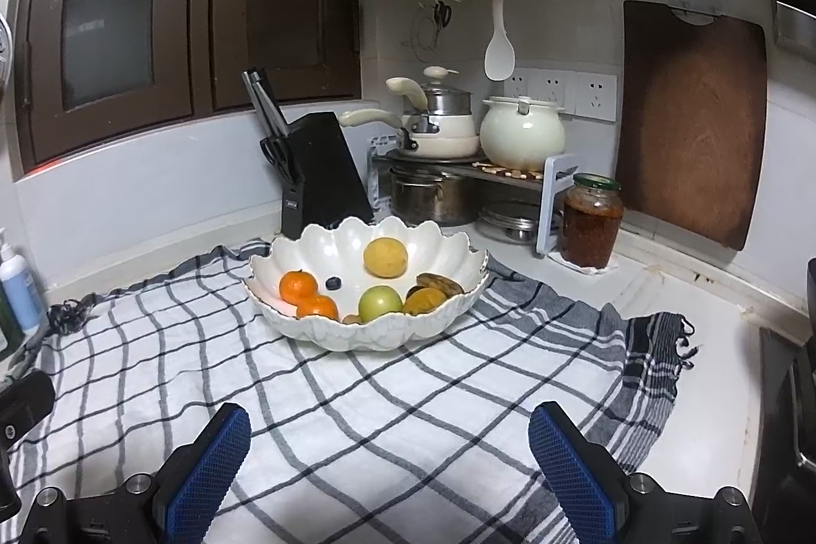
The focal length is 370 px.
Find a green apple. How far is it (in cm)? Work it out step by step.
Position in the image: (378, 300)
Edges: (358, 308), (399, 295)
Span in the image = √((399 − 358)² + (308 − 295)²) = 43 px
Actual span ≈ 4.5 cm
Depth = focal length × actual span / span in the image = 370 × 4.5 / 43 = 38.7 cm
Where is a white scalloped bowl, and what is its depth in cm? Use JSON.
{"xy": [322, 252], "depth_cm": 53.0}
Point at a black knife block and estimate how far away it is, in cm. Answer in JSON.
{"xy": [328, 192], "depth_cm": 64.8}
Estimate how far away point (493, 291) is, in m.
0.48
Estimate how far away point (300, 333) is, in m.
0.36
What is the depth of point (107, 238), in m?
0.52
